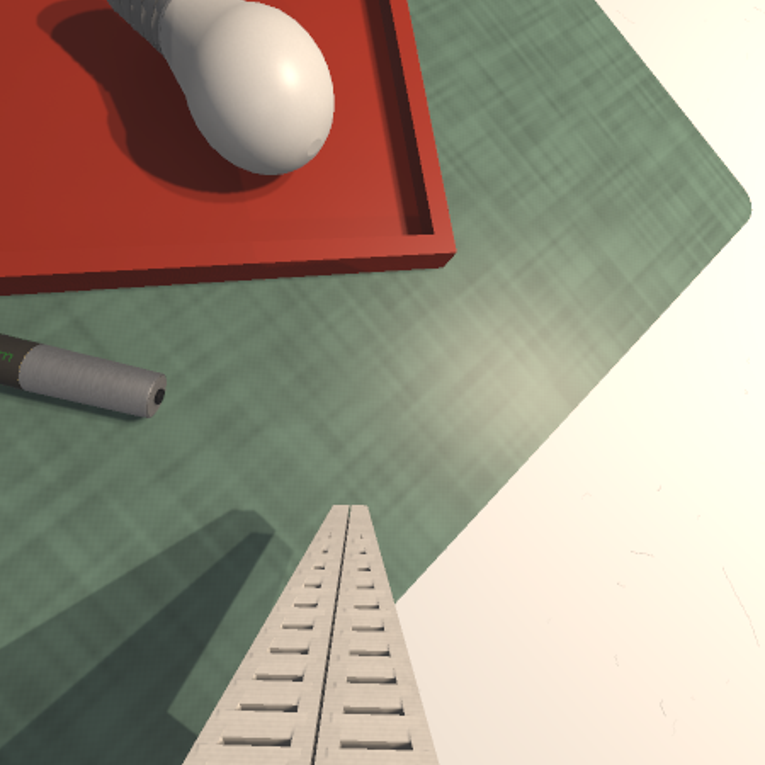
Is the bulb at (230, 63) less than 10 cm away from the gripper tips or not?
no

Could you tell me the side and height adjustment to line the gripper up with the battery at (58, 373)? Answer in centimeters.
The move is 8.3 cm left and 3.1 cm up.

how far is the hand from the tray at (114, 140) at the finger tips
Answer in centimeters.
14.8 cm away.

find the forward offset of the battery at (58, 373) from the fingertips along the gripper's axis
Answer in centimeters.
Roughly 2.3 cm.

Is pixel (408, 291) less than 12 cm away from the gripper tips or not?
yes

What's the fingertip-to-target distance if the target is pixel (41, 459)? Answer in centimeters.
approx 9.5 cm

